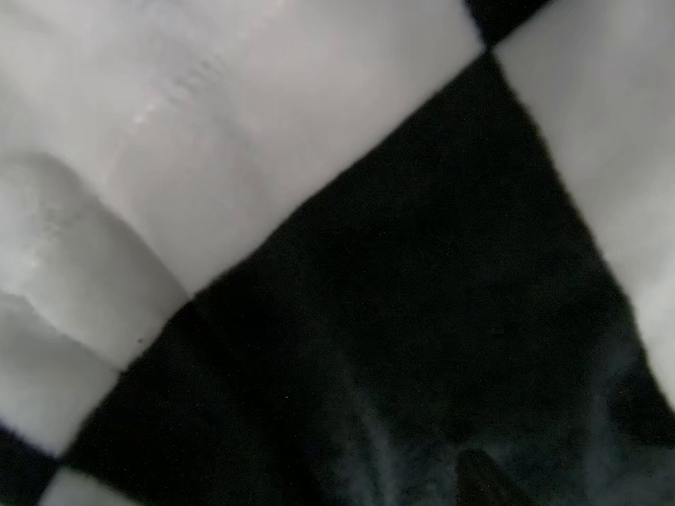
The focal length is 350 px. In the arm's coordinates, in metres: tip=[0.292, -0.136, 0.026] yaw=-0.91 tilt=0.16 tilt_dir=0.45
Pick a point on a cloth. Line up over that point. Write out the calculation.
Cloth: pixel (292, 228)
Where the gripper would land: (309, 441)
Error right in the picture ≈ -0.004 m
Error up in the picture ≈ 0.060 m
Picture right, in the arm's axes = (cos(yaw), sin(yaw)) = (cos(-0.91), sin(-0.91)) = (0.614, -0.790)
Picture up, in the arm's axes = (-sin(yaw), cos(yaw)) = (0.790, 0.614)
Move = error right * picture right + error up * picture up = -0.004 * (0.614, -0.790) + 0.060 * (0.790, 0.614) = (0.045, 0.040) m
Goal = tip + move = (0.292, -0.136) + (0.045, 0.040) = (0.337, -0.096) m
Distance to move = sqrt(0.045^2 + 0.040^2) = 0.060 m
Lined up already (within 0.02 m)? 0.060 >= 0.02, so no
